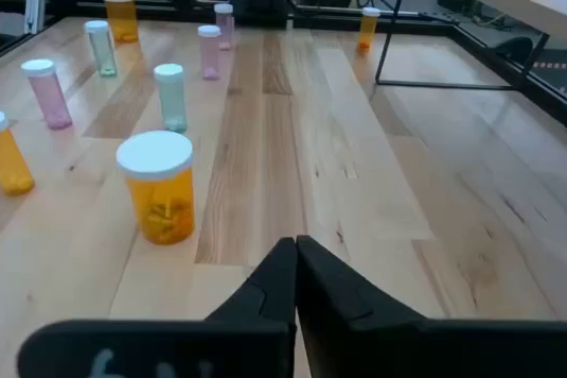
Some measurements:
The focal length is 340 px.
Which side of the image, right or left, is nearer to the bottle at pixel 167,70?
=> Left
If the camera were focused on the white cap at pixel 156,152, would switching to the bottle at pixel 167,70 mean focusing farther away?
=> Yes
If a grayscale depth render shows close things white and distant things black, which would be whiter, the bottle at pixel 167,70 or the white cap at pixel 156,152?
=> The white cap
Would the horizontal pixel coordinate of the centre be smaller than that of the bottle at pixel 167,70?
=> No
